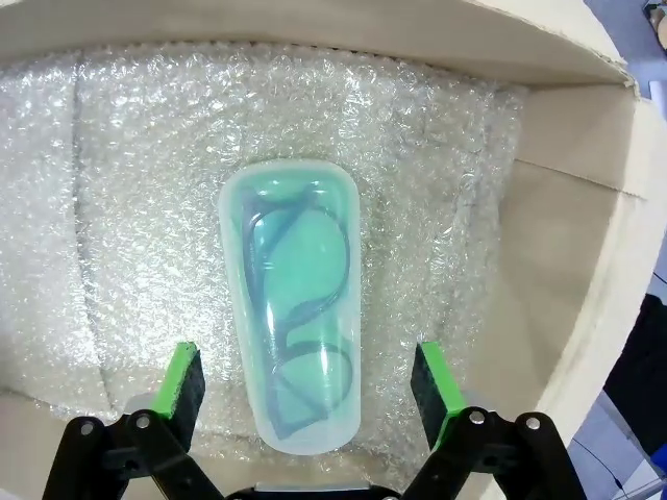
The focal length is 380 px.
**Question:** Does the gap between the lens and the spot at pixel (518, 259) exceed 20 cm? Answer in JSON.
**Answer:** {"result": false}

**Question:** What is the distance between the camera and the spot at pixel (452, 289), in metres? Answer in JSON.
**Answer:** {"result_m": 0.19}

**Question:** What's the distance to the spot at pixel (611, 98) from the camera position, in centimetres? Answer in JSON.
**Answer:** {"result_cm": 9}

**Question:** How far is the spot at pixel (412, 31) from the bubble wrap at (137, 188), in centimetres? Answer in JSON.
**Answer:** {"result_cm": 14}

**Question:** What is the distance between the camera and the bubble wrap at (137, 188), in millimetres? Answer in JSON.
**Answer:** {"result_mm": 170}

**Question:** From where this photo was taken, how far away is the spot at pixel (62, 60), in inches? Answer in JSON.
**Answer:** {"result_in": 5}

